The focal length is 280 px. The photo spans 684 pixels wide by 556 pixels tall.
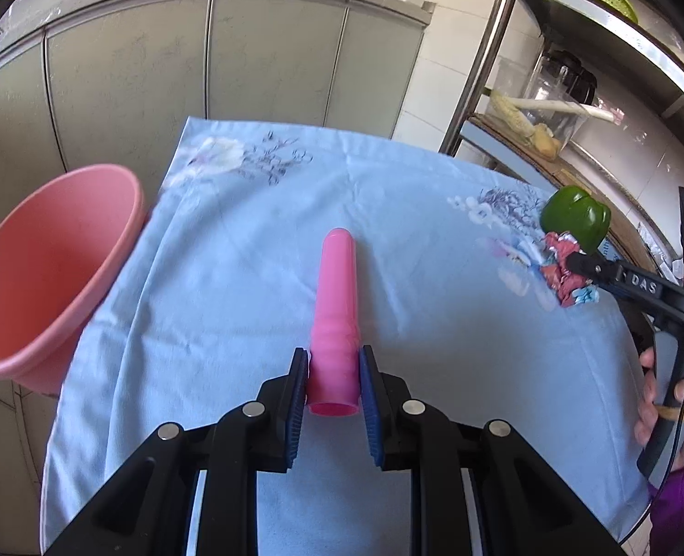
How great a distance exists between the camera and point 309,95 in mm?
734

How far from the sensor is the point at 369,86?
831 mm

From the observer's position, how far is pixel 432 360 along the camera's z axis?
0.154 meters

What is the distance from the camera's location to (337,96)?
2.617ft

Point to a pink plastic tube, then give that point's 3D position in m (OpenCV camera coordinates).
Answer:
(336,303), at (-0.003, 0.012, 0.134)

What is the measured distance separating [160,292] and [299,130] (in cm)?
22.7

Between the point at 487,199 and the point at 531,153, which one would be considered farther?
the point at 531,153

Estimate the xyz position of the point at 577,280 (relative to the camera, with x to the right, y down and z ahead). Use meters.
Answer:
(0.217, 0.000, 0.196)

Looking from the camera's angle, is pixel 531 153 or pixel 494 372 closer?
pixel 494 372

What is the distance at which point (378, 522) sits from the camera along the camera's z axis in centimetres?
9.2

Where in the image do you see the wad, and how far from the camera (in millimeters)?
(561, 266), 210 millimeters

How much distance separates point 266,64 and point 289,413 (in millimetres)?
804

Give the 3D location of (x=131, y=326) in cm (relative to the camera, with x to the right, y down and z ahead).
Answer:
(-11.2, 2.5, 11.9)

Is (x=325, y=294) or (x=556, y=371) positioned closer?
(x=325, y=294)

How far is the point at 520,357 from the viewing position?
168 millimetres

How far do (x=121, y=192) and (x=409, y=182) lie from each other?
11.05 inches

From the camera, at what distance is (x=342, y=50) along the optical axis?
2.167 feet

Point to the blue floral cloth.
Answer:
(244,257)

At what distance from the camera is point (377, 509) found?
0.315 feet

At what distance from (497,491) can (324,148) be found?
0.970 ft

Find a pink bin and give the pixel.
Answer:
(45, 271)
